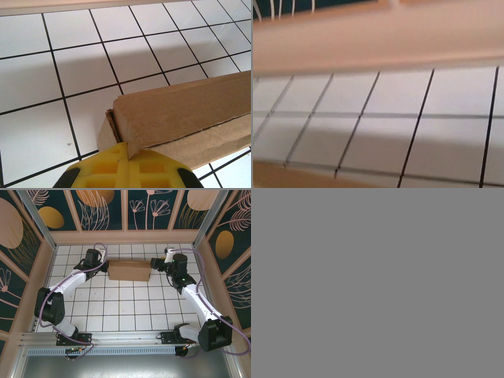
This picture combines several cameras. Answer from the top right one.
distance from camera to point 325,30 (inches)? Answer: 23.4 in
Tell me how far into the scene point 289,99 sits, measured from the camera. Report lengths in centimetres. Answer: 61.1 cm
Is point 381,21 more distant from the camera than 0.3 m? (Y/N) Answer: Y
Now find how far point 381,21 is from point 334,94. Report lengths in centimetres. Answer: 15.1 cm
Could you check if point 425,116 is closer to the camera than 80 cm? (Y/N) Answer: Y
